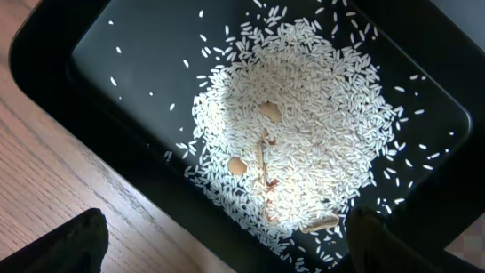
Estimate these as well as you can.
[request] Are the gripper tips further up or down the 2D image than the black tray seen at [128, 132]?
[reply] In the 2D image, the gripper tips appear further down.
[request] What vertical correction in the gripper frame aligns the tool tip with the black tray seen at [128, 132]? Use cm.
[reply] Move 2.6 cm down.
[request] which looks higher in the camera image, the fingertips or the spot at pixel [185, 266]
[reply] In the camera image, the fingertips appear higher than the spot at pixel [185, 266].
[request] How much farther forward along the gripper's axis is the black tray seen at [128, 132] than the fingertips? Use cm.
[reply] About 11.1 cm along the axis.
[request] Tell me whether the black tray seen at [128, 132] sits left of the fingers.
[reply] Yes.
